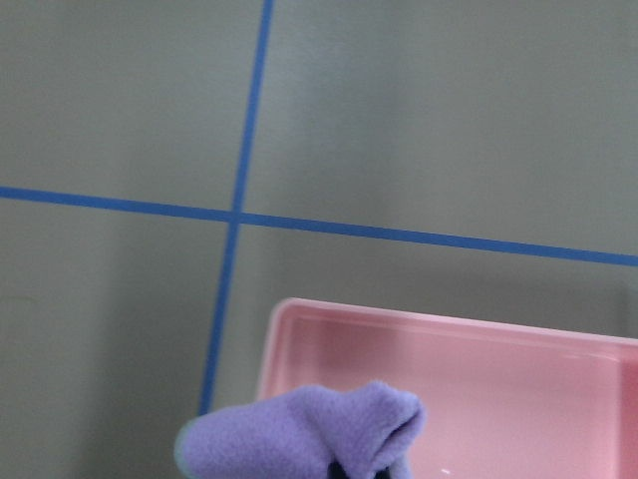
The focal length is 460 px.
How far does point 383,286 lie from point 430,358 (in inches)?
2.92

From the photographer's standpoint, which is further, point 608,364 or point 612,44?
point 612,44

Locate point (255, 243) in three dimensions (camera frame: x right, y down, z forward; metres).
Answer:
(-0.058, 0.005, 0.413)

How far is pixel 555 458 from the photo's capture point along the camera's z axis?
398 millimetres

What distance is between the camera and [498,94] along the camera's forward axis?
1.488 ft

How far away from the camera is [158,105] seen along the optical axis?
42.8cm

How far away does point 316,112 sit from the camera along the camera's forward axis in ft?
1.436

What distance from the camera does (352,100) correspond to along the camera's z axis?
0.442m

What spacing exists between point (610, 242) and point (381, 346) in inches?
9.52

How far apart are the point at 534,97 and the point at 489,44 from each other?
0.228 ft

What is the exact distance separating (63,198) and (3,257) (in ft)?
0.232

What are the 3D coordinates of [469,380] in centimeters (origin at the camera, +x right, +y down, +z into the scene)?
(13.0, 12.5, 40.4)

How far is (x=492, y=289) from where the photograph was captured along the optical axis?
1.382 feet

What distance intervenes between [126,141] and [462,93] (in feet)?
1.056

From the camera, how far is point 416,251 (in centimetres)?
42.2

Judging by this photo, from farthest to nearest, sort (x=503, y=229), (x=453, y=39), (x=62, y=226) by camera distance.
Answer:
1. (x=453, y=39)
2. (x=503, y=229)
3. (x=62, y=226)

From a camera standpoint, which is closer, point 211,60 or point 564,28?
point 211,60

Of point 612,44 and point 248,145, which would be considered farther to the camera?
point 612,44

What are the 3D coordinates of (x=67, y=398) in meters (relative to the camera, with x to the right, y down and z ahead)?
(-0.210, 0.133, 0.382)

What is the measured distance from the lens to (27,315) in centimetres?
39.1

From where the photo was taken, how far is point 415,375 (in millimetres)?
401

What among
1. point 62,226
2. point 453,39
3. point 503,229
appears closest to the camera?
point 62,226

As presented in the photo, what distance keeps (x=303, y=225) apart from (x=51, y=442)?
0.904ft
